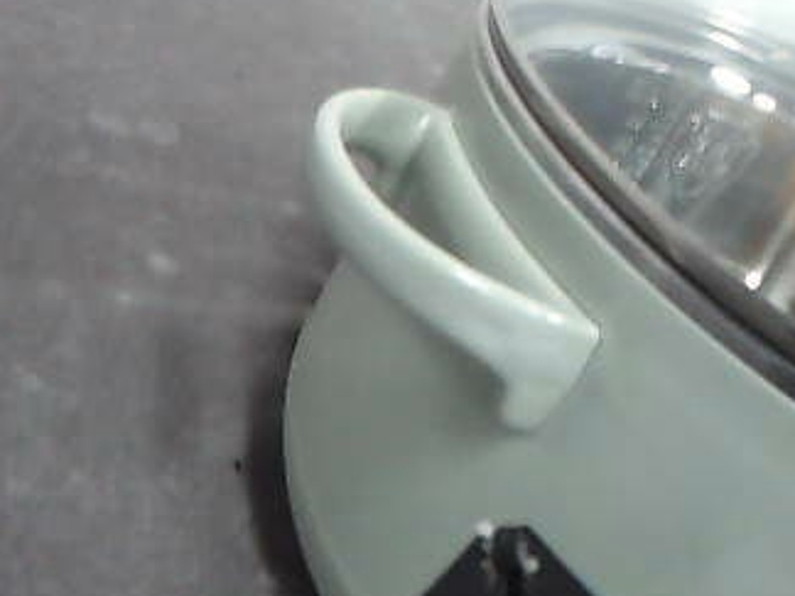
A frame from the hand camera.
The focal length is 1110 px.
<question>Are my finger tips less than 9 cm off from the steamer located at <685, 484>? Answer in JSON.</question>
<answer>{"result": true}</answer>
